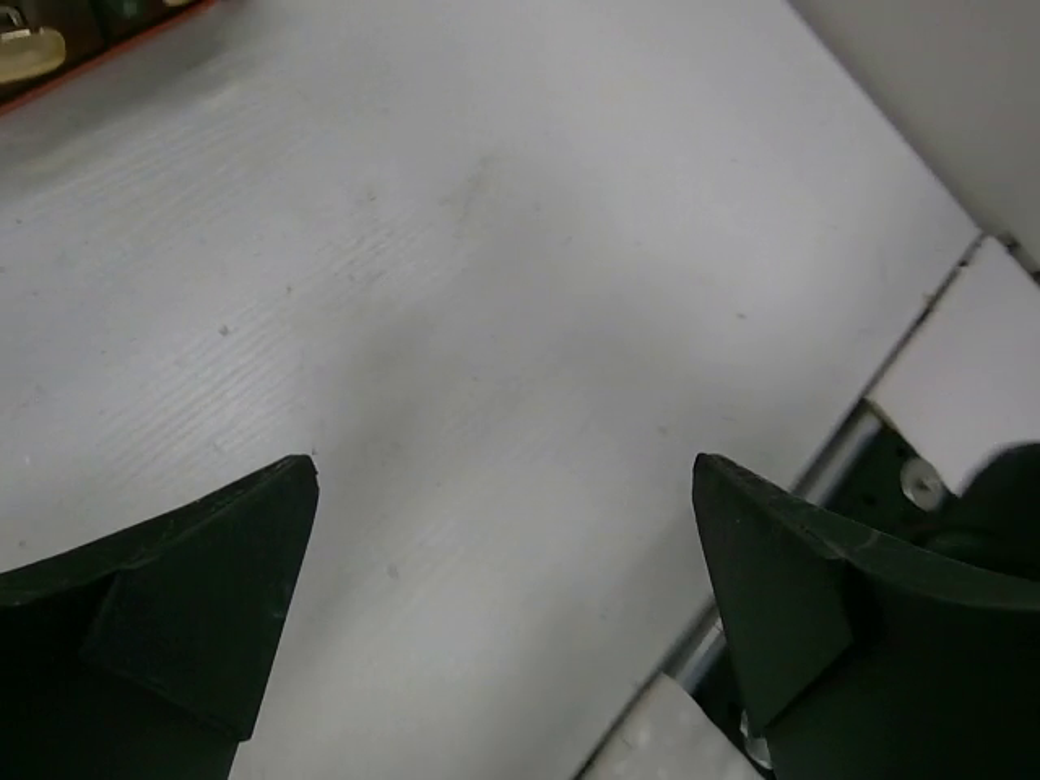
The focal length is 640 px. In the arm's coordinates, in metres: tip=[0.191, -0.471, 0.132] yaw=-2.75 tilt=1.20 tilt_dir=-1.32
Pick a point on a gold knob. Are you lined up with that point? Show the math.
Gold knob: pixel (30, 52)
Going straight down, the gripper lands at: (407, 522)
Offset right in the picture: about -0.153 m
Offset up in the picture: about 0.163 m
Picture right, in the arm's axes = (cos(yaw), sin(yaw)) = (cos(-2.75), sin(-2.75)) = (-0.924, -0.382)
Picture up, in the arm's axes = (-sin(yaw), cos(yaw)) = (0.382, -0.924)
Move = offset right * picture right + offset up * picture up = -0.153 * (-0.924, -0.382) + 0.163 * (0.382, -0.924) = (0.204, -0.092) m
Goal = tip + move = (0.191, -0.471) + (0.204, -0.092) = (0.395, -0.563) m
Distance to move = sqrt(0.204^2 + (-0.092)^2) = 0.224 m
Lined up (within 0.02 m)? 0.224 >= 0.02, so no
